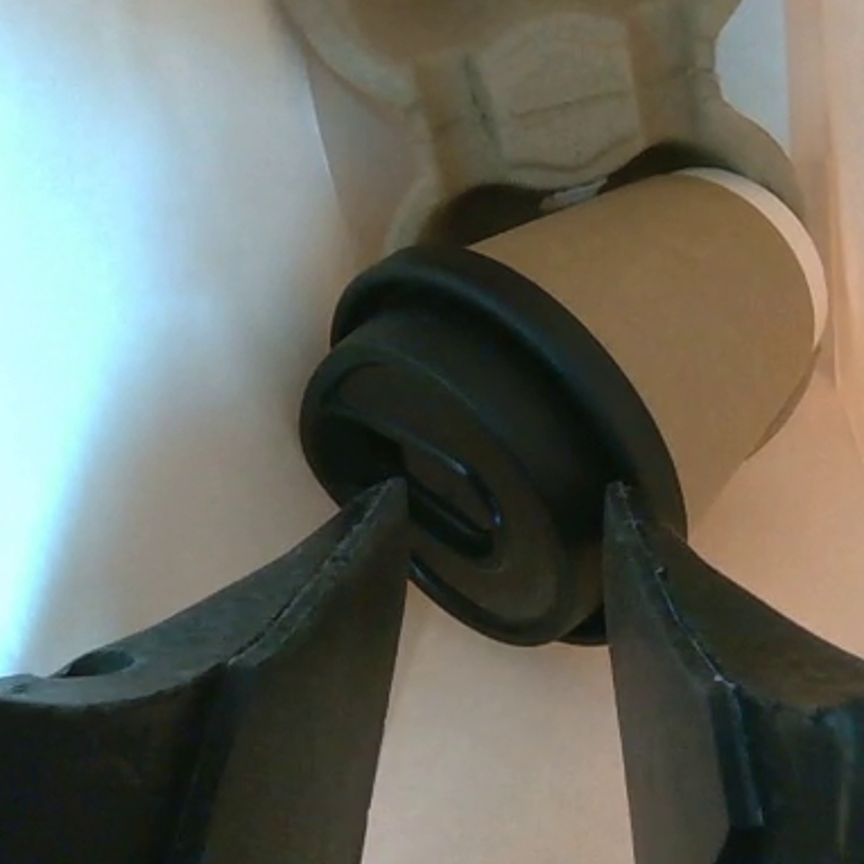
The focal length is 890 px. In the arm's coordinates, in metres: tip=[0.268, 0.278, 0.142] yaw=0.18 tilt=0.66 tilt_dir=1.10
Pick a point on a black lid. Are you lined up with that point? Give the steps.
Black lid: pixel (462, 383)
Going straight down, the gripper lands at: (473, 473)
Gap right in the image ≈ 0.000 m
Gap up in the image ≈ 0.016 m
Image right, in the arm's axes = (cos(yaw), sin(yaw)) = (cos(0.18), sin(0.18)) = (0.984, 0.179)
Image up, in the arm's axes = (-sin(yaw), cos(yaw)) = (-0.179, 0.984)
Move = gap right × image right + gap up × image up = 0.000 × (0.984, 0.179) + 0.016 × (-0.179, 0.984) = (-0.003, 0.016) m
Goal = tip + move = (0.268, 0.278) + (-0.003, 0.016) = (0.265, 0.294) m
Distance to move = √((-0.003)² + 0.016²) = 0.016 m
Lined up (within 0.02 m)? 0.016 < 0.02, so yes
